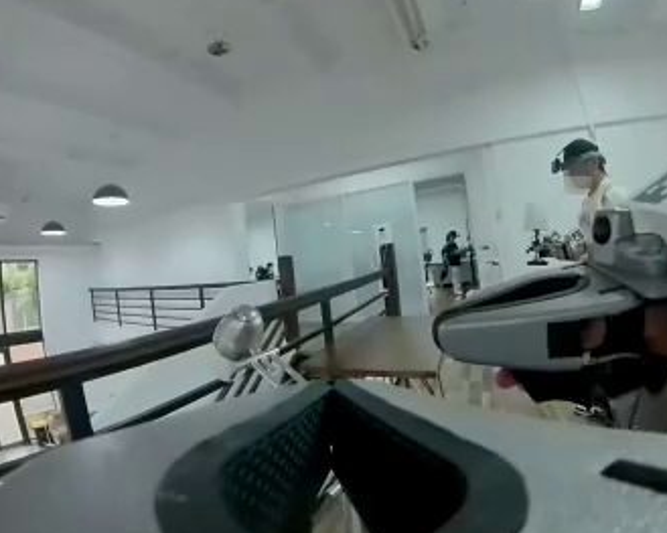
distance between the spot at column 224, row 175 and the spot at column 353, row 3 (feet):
9.6
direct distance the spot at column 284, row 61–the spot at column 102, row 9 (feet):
7.2
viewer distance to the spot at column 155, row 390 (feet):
7.2
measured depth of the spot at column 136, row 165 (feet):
16.5
